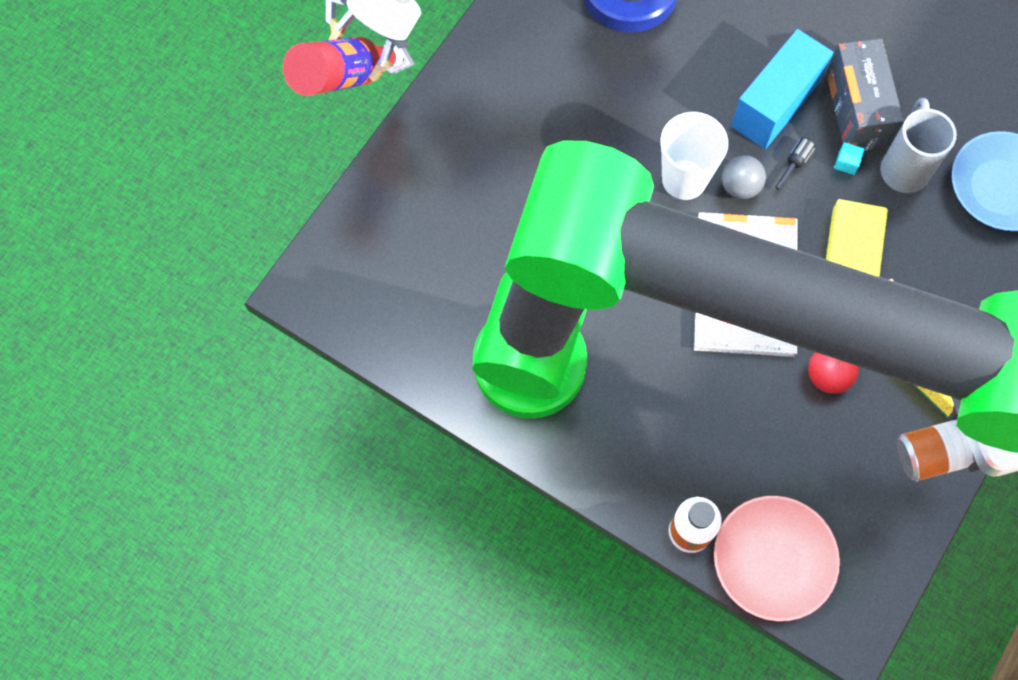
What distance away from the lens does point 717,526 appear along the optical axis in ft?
4.72

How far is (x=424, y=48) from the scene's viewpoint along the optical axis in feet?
8.59

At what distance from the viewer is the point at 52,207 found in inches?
98.81

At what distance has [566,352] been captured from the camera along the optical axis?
1.45 meters

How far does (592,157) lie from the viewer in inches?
43.82

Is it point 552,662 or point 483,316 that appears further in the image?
point 552,662

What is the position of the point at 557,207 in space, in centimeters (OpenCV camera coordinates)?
(4.3, -11.7, 110.1)

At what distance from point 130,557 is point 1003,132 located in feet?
5.35

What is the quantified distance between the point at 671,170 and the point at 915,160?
1.012 feet

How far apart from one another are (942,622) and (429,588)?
3.012 ft

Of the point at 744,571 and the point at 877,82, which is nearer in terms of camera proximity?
the point at 744,571

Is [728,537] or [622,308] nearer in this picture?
[728,537]

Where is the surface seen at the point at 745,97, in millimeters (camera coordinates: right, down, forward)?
(308, -316, 1626)

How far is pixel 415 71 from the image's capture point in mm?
2601

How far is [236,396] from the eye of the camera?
2376 millimetres

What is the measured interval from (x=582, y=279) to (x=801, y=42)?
0.72 meters

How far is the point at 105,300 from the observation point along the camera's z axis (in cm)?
244.3
